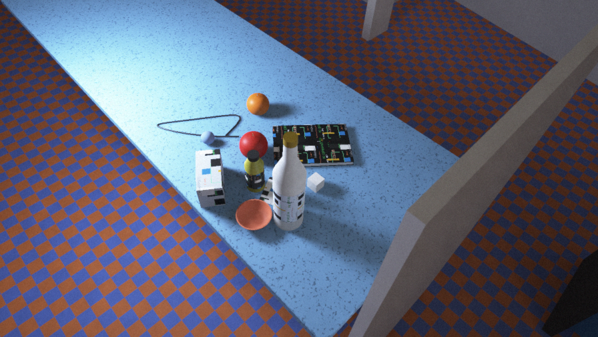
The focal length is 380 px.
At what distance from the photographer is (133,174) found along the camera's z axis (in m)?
2.010

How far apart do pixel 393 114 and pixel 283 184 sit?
5.599 ft

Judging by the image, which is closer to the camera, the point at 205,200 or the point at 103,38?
the point at 205,200

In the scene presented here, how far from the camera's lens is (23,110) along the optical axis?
7.467 feet

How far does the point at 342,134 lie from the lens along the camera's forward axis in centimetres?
117.0

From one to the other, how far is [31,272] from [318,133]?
1419 millimetres

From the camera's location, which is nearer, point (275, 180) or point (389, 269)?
point (389, 269)

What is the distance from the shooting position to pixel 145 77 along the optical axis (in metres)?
1.329

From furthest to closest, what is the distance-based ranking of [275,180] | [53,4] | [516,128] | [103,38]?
[53,4] → [103,38] → [275,180] → [516,128]

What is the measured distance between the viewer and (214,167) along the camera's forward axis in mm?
992

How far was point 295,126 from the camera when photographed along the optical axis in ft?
3.879

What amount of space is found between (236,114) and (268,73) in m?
0.237

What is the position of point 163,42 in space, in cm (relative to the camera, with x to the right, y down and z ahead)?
(-51.7, -47.9, 146.2)

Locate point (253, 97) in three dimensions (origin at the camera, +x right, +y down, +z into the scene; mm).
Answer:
(-141, -219, 1186)

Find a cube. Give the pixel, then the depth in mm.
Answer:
[316, 182], 1027 mm

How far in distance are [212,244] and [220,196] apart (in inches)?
34.09

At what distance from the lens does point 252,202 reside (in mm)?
995

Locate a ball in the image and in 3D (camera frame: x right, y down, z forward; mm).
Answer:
[207,137], at (-264, -90, 1114)

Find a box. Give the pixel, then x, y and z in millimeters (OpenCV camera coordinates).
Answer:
(209, 178), at (-225, 26, 968)

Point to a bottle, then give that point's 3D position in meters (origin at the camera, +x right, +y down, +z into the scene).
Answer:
[254,172], at (-0.112, 0.009, 0.971)

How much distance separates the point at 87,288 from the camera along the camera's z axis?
1623 millimetres
